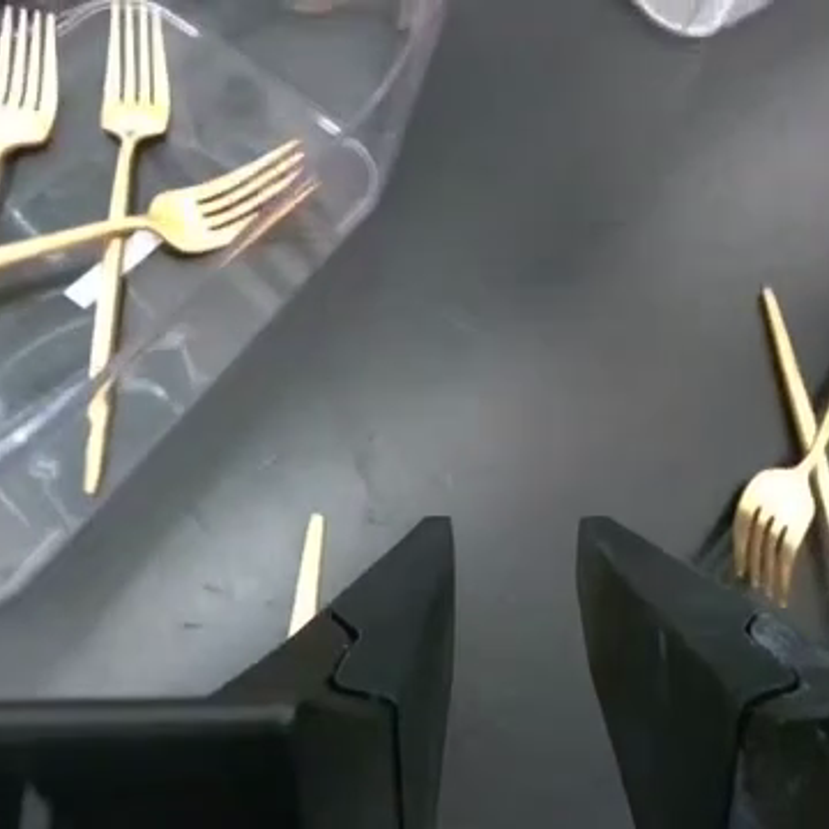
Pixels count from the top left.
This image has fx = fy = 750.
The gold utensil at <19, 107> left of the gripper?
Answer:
Yes.
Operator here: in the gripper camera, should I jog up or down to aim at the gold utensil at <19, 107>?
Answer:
Up.
